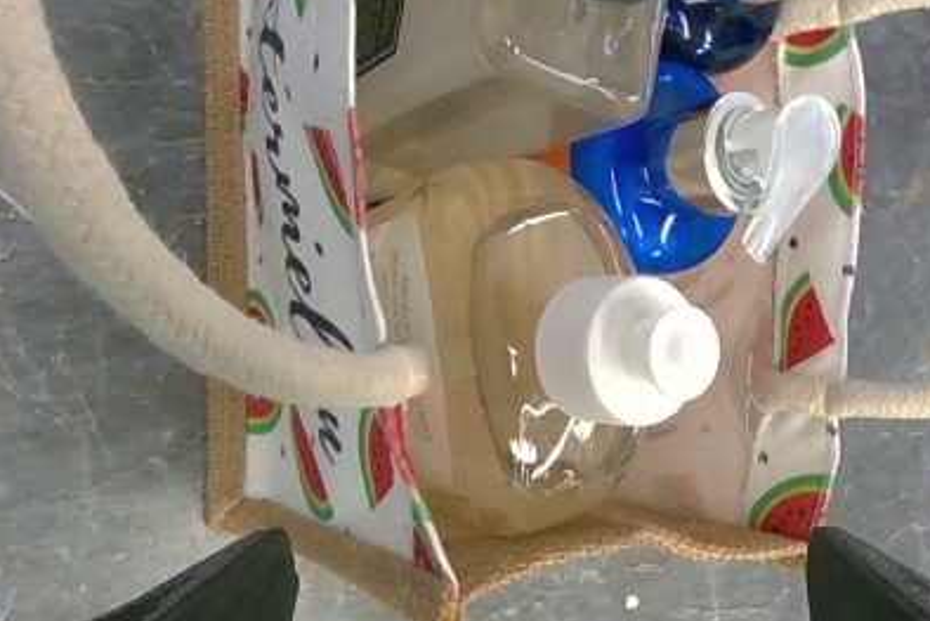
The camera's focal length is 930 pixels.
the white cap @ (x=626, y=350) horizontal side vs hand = right
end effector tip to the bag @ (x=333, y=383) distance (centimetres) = 4.6
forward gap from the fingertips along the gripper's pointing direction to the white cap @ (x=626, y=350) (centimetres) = 4.5
